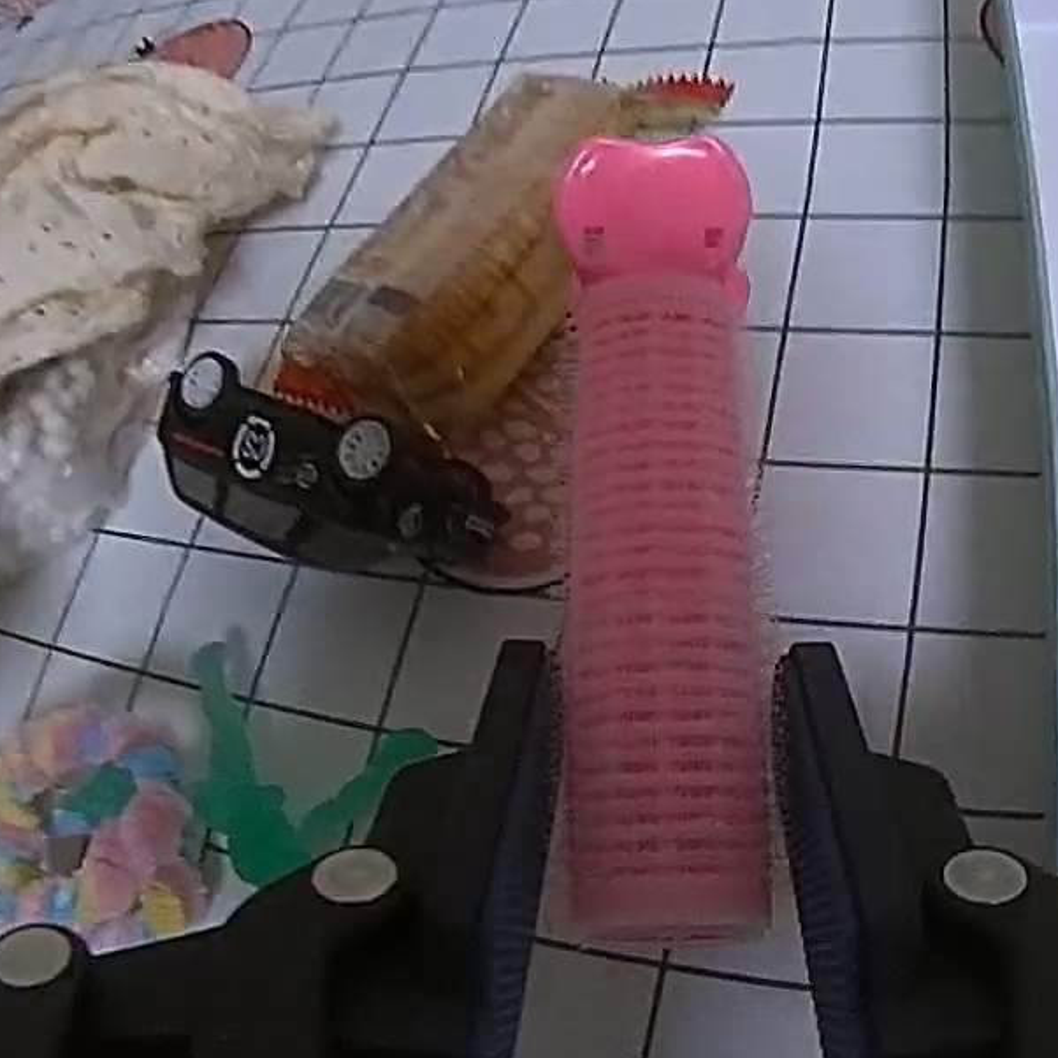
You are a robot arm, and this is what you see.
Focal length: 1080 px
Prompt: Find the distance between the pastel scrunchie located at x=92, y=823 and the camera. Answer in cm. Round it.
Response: Roughly 15 cm.

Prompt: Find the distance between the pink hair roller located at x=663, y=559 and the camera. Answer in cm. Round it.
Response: Roughly 12 cm.

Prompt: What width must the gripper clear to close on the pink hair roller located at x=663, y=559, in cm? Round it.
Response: Roughly 2 cm.

